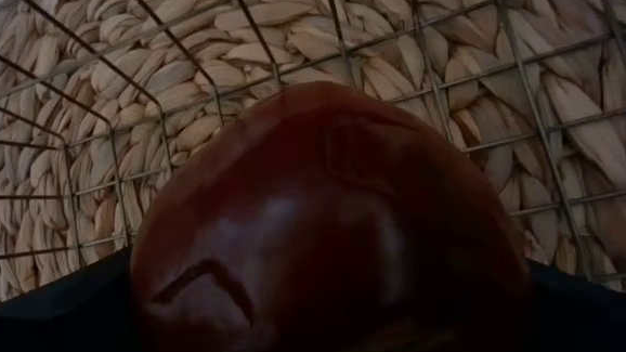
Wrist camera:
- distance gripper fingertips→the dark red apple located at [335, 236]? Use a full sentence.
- The distance from the fingertips to the dark red apple located at [335, 236] is 5.3 centimetres.
